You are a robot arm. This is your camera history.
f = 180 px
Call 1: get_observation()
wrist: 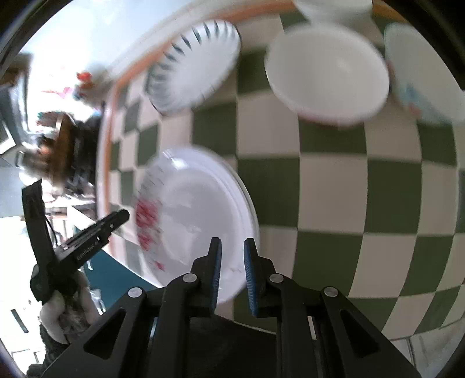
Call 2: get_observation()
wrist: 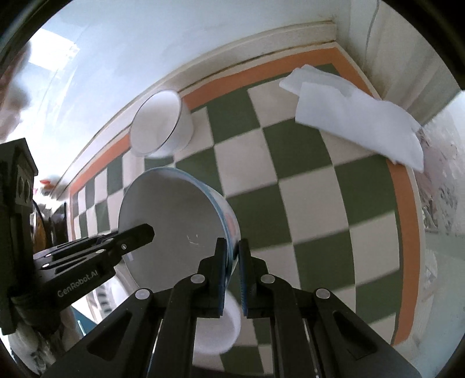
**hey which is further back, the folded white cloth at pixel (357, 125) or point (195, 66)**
point (195, 66)

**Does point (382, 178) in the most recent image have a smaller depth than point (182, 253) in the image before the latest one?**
Yep

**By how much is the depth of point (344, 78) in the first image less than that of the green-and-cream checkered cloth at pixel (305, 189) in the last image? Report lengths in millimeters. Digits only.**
87

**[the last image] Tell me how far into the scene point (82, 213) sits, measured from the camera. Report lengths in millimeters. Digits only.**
425

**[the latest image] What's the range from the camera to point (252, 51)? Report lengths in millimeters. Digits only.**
234

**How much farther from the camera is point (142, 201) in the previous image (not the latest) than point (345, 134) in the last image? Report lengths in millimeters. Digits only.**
66

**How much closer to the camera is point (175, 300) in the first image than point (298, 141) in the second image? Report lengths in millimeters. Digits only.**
160

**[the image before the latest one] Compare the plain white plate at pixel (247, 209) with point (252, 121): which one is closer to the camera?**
plain white plate at pixel (247, 209)

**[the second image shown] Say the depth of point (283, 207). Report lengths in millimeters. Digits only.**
222

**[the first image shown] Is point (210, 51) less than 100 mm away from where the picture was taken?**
Nope

